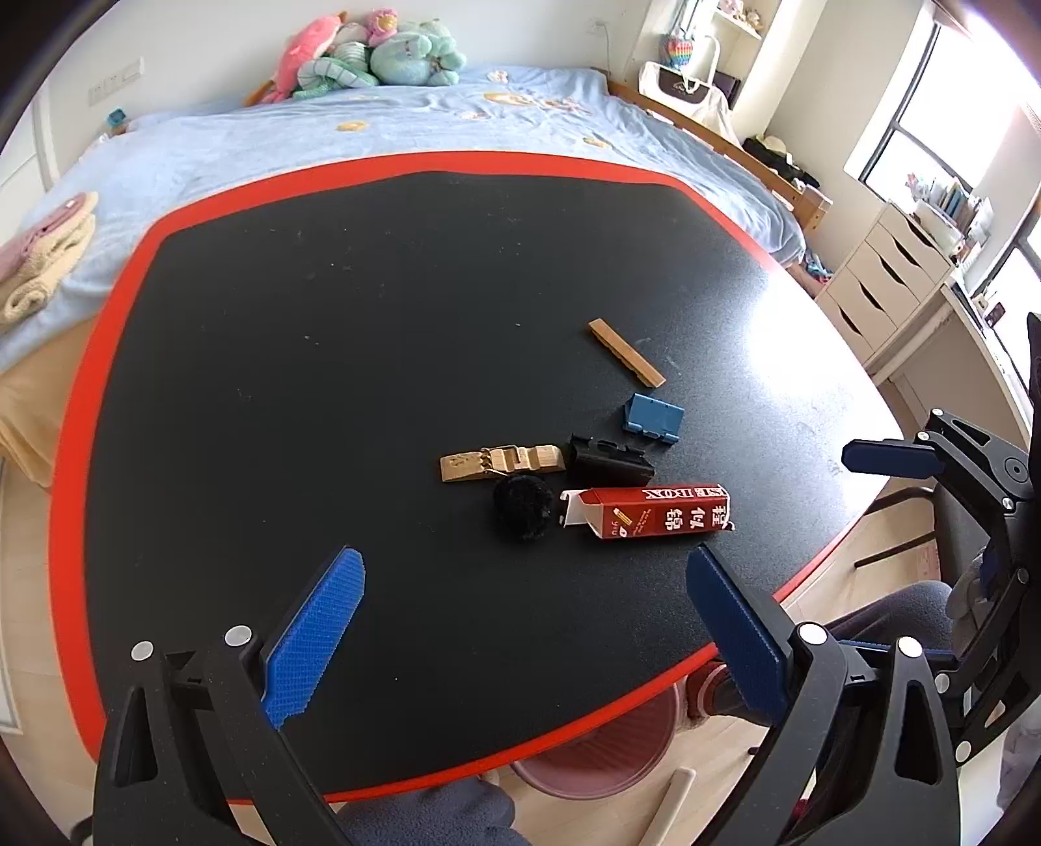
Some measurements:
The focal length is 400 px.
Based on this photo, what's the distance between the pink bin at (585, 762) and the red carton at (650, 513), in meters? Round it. 0.45 meters
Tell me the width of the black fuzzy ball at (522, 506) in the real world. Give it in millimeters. 27 millimeters
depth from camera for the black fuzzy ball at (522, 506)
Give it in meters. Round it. 0.16 meters
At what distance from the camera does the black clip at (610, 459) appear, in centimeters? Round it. 19 centimeters
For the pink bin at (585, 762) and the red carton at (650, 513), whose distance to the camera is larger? The pink bin
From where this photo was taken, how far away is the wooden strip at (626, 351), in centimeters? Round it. 24 centimeters
